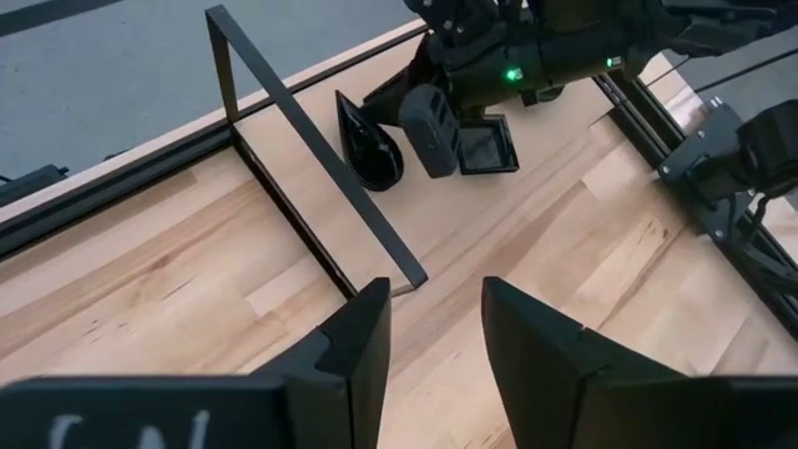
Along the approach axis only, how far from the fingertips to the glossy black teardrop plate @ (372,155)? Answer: 10.6 inches
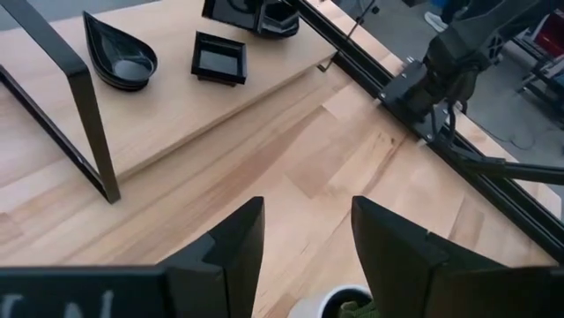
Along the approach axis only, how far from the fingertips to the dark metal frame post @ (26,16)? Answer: 2.3 inches
